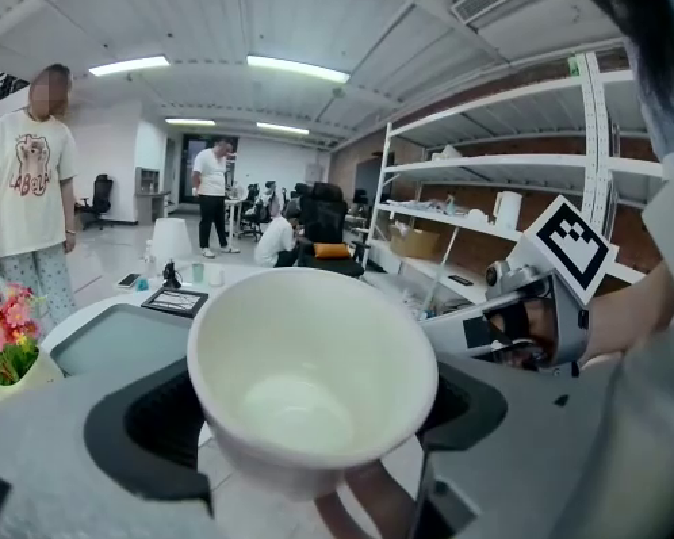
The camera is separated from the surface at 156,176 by 352.9 centimetres.
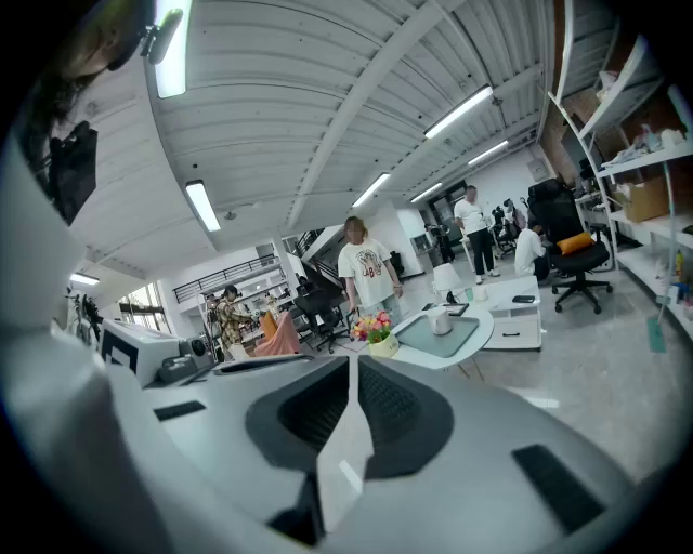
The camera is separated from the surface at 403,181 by 421.0 centimetres.
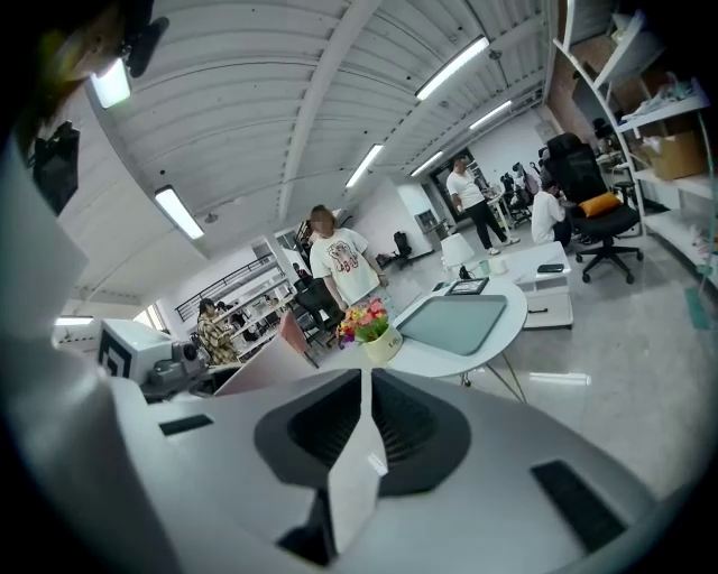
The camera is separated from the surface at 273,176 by 229.9 centimetres.
